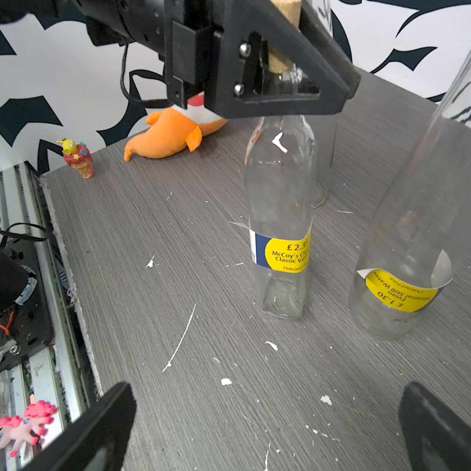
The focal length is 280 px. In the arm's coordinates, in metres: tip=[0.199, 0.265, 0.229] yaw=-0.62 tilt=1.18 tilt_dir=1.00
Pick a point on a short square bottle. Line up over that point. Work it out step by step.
Short square bottle: at (280, 197)
Where the gripper would land: (297, 459)
Gap right in the image ~ 0.000 m
Gap up in the image ~ 0.123 m
Image right, in the arm's axes = (cos(yaw), sin(yaw)) = (cos(-0.62), sin(-0.62)) = (0.814, -0.581)
Image up, in the arm's axes = (-sin(yaw), cos(yaw)) = (0.581, 0.814)
Move = gap right * image right + gap up * image up = 0.000 * (0.814, -0.581) + 0.123 * (0.581, 0.814) = (0.071, 0.100) m
Goal = tip + move = (0.199, 0.265) + (0.071, 0.100) = (0.270, 0.365) m
Length of the move = sqrt(0.071**2 + 0.100**2) = 0.123 m
Lined up before the move (within 0.02 m)? 0.123 >= 0.02, so no
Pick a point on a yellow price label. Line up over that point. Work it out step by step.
Yellow price label: at (282, 251)
Where the gripper would land: (297, 459)
Gap right in the image ~ -0.002 m
Gap up in the image ~ 0.119 m
Image right, in the arm's axes = (cos(yaw), sin(yaw)) = (cos(-0.62), sin(-0.62)) = (0.814, -0.581)
Image up, in the arm's axes = (-sin(yaw), cos(yaw)) = (0.581, 0.814)
Move = gap right * image right + gap up * image up = -0.002 * (0.814, -0.581) + 0.119 * (0.581, 0.814) = (0.068, 0.098) m
Goal = tip + move = (0.199, 0.265) + (0.068, 0.098) = (0.267, 0.363) m
Length of the move = sqrt(0.068**2 + 0.098**2) = 0.119 m
Lined up before the move (within 0.02 m)? 0.119 >= 0.02, so no
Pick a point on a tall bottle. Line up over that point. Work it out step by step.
Tall bottle: at (451, 197)
Where the gripper would land: (297, 459)
Gap right in the image ~ 0.100 m
Gap up in the image ~ 0.098 m
Image right, in the arm's axes = (cos(yaw), sin(yaw)) = (cos(-0.62), sin(-0.62)) = (0.814, -0.581)
Image up, in the arm's axes = (-sin(yaw), cos(yaw)) = (0.581, 0.814)
Move = gap right * image right + gap up * image up = 0.100 * (0.814, -0.581) + 0.098 * (0.581, 0.814) = (0.138, 0.022) m
Goal = tip + move = (0.199, 0.265) + (0.138, 0.022) = (0.337, 0.287) m
Length of the move = sqrt(0.138**2 + 0.022**2) = 0.140 m
Lined up before the move (within 0.02 m)? 0.140 >= 0.02, so no
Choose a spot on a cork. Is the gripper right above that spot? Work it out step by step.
Cork: at (285, 8)
Where the gripper would land: (297, 459)
Gap right in the image ~ 0.011 m, after correcting for the viewing angle (in raw pixels, the point is left of the landing spot)
Gap up in the image ~ 0.154 m
Image right, in the arm's axes = (cos(yaw), sin(yaw)) = (cos(-0.62), sin(-0.62)) = (0.814, -0.581)
Image up, in the arm's axes = (-sin(yaw), cos(yaw)) = (0.581, 0.814)
Move = gap right * image right + gap up * image up = 0.011 * (0.814, -0.581) + 0.154 * (0.581, 0.814) = (0.098, 0.119) m
Goal = tip + move = (0.199, 0.265) + (0.098, 0.119) = (0.297, 0.384) m
Length of the move = sqrt(0.098**2 + 0.119**2) = 0.154 m
Lined up (within 0.02 m)? 0.154 >= 0.02, so no
